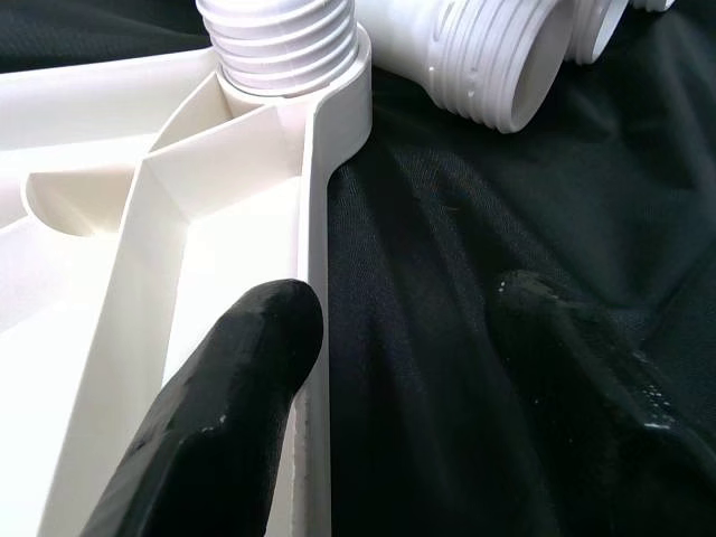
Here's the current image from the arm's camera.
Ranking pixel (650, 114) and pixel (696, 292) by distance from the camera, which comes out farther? Pixel (650, 114).
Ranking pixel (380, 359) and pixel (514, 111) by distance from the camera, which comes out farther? Pixel (514, 111).
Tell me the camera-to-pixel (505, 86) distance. 6.2 inches.
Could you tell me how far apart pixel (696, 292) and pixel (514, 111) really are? 3.6 inches.
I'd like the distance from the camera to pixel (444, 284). 6.3 inches.
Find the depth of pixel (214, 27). 5.7 inches.
